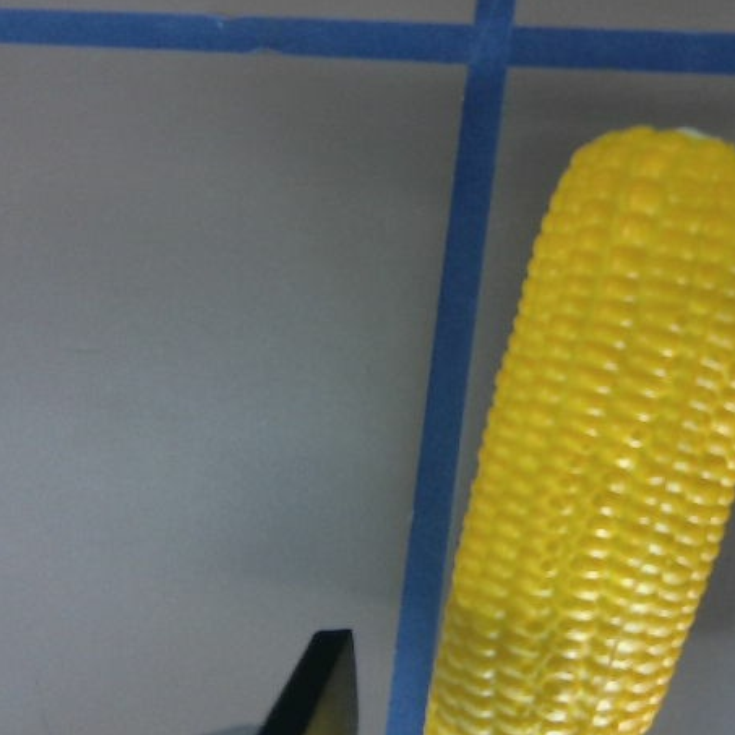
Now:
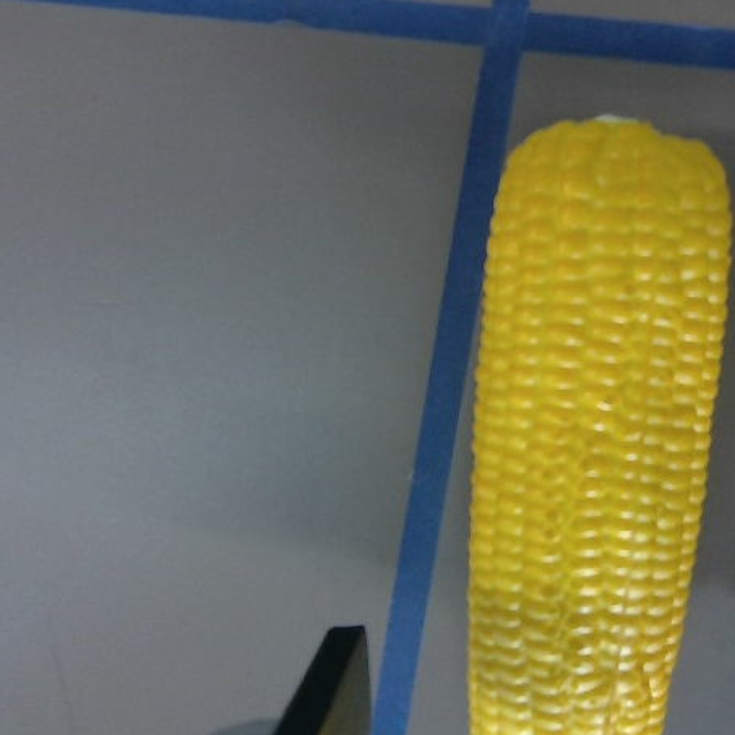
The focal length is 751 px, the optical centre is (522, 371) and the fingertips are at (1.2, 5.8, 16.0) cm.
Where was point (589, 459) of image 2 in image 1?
[604, 496]
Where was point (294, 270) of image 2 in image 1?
[279, 305]
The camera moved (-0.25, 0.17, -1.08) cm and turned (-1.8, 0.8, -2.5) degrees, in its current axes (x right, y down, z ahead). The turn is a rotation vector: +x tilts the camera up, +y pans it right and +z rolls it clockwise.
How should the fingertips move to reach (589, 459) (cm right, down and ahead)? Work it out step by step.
Match in image 1: (604, 496)
Lens distortion: small
With the camera's turn undone = (604, 496) rotated by (1.8, -0.8, 2.5) degrees = (588, 475)
Shift in y = 475 − 459 = 16 px
Pixels from centre = 475 − 371 = 104 px
Depth = (focal length × move down − pixels from centre × move ahead) / shift = (751 × 0.17 − 104 × (-1.08)) / 16 = (127.67 − (-112.32)) / 16 = 239.99 / 16 = 15.0 cm
Right of the camera = (x − centre x) × depth / focal length = (589 − 522) × 15.0 / 751 = 1.3 cm
Down from the camera = (y − centre y) × depth / focal length = (459 − 371) × 15.0 / 751 = 1.8 cm
From the fingertips = (right, down, depth) − fingertips = (1.3, 1.8, 15.0) − (1.2, 5.8, 16.0) = (0.1, -4.0, -1.0) cm
Is that point where the fingertips would close? no
